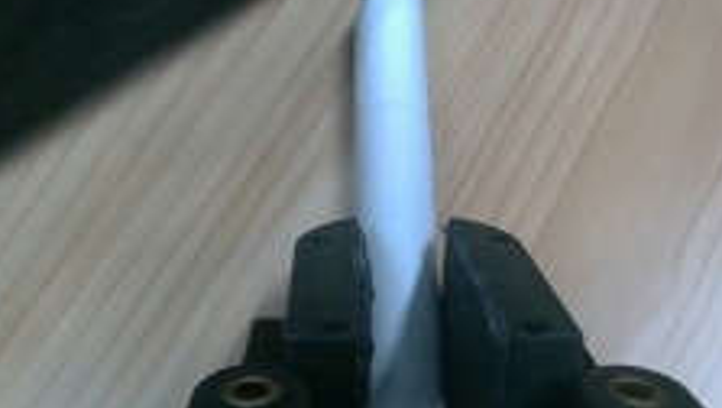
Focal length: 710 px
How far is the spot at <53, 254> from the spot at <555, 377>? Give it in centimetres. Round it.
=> Approximately 9 centimetres.
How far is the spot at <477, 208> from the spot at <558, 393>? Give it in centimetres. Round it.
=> Approximately 5 centimetres.
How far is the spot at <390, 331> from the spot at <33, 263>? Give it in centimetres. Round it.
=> Approximately 7 centimetres.
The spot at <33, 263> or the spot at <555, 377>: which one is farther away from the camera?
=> The spot at <33, 263>.
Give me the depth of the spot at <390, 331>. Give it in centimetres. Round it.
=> Approximately 9 centimetres.
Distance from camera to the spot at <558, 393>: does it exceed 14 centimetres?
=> Nope.
